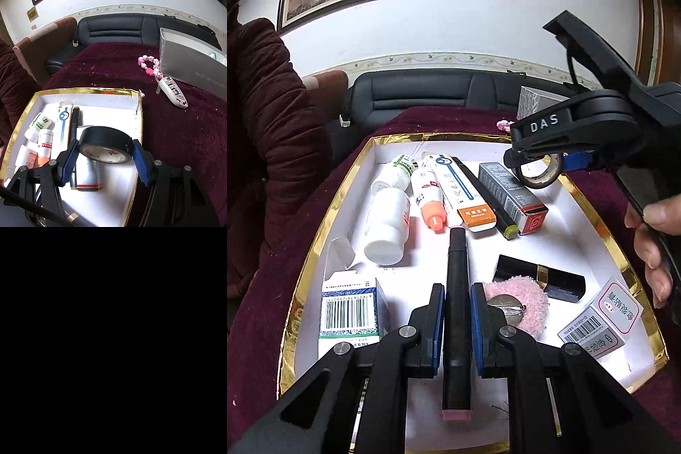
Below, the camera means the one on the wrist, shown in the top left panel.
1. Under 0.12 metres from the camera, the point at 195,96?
no
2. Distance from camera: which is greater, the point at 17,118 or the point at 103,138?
point at 17,118
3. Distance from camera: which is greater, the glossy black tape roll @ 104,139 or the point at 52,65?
point at 52,65
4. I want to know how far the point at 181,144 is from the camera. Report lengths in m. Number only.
0.151
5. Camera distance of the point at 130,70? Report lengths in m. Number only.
0.267
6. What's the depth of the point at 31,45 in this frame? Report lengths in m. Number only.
0.660
